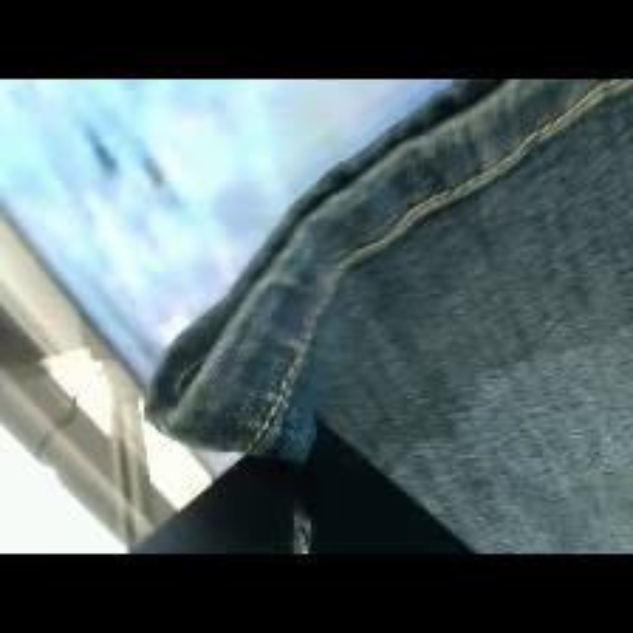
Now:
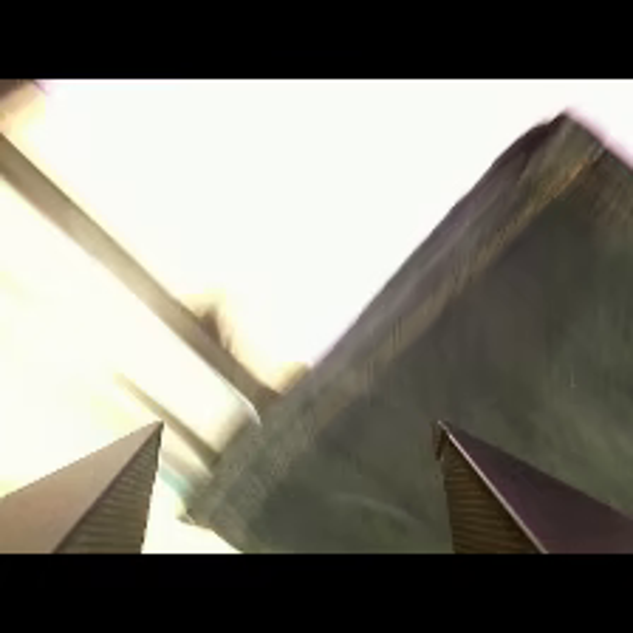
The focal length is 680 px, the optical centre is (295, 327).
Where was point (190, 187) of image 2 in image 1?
out of view
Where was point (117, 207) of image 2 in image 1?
out of view
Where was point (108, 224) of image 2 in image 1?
out of view
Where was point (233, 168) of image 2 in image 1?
out of view
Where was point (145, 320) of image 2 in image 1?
out of view
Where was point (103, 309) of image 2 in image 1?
out of view
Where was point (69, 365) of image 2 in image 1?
out of view
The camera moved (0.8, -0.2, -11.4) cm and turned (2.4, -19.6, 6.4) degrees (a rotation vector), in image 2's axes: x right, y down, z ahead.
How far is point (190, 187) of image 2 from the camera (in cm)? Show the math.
In image 1: out of view, so can't triangulate
Estimated depth ≈ 24.3 cm
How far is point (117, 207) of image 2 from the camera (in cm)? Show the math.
In image 1: out of view, so can't triangulate
Estimated depth ≈ 24.6 cm
